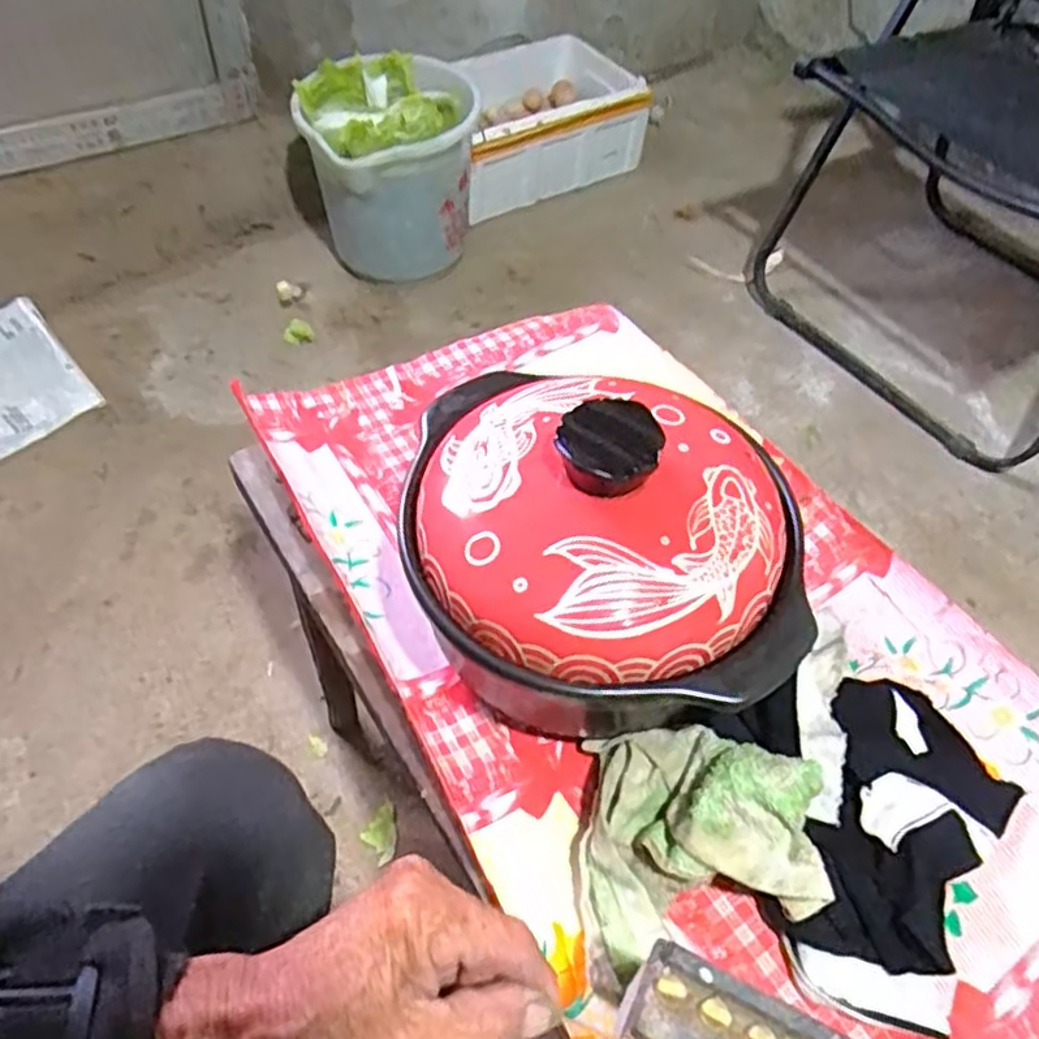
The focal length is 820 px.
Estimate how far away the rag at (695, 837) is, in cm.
45.8
